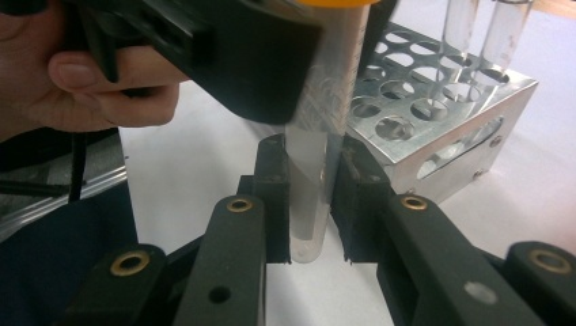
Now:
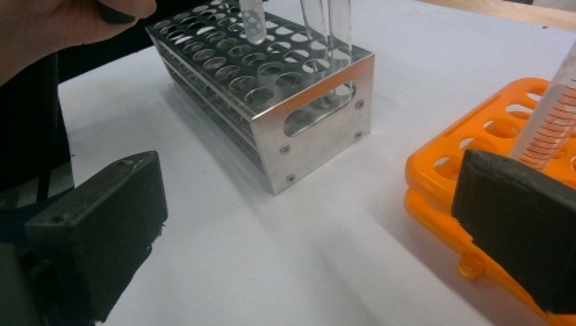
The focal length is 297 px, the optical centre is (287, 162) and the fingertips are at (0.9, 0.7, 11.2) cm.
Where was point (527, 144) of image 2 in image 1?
out of view
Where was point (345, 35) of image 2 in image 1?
[503, 56]
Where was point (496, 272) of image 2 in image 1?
out of view
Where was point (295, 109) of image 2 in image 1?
[437, 150]
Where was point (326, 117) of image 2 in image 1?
[458, 157]
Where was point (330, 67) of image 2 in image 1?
[480, 97]
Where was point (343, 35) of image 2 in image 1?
[499, 56]
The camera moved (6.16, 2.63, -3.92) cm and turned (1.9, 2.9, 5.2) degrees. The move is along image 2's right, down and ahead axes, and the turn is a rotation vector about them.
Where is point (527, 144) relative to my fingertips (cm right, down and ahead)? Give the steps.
Match in image 1: out of view, so can't triangulate
Estimated depth: about 13.5 cm
Right of the camera: about 11.1 cm
Down from the camera: about -0.9 cm
Offset = (right, down, depth) - fingertips = (11.1, -0.9, 13.5) - (0.9, 0.7, 11.2) = (10.2, -1.6, 2.3) cm
Would the fingertips close on that exact spot? no
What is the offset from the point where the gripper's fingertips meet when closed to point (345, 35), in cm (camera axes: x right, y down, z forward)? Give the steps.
Match in image 1: (503, 56)
Lens distortion: small
Without the rotation = (503, 56) rotated by (-1.9, -2.9, -5.2) degrees = (469, 53)
Disparity in x = 469 - 345 = 124 px
Pixels from centre = 469 - 287 = 182 px
Depth = (focal length * move right - pixels from centre * move ahead) / disparity = (297 * 6.16 - 182 * (-3.92)) / 124 = (1829.52 - (-713.44)) / 124 = 2542.96 / 124 = 20.5 cm
Right of the camera = (x - centre x) * depth / focal length = (345 - 287) * 20.5 / 297 = 4.0 cm
Down from the camera = (y - centre y) * depth / focal length = (35 - 162) * 20.5 / 297 = -8.8 cm
Offset = (right, down, depth) - fingertips = (4.0, -8.8, 20.5) - (0.9, 0.7, 11.2) = (3.1, -9.5, 9.3) cm
Would the fingertips close on that exact spot? no
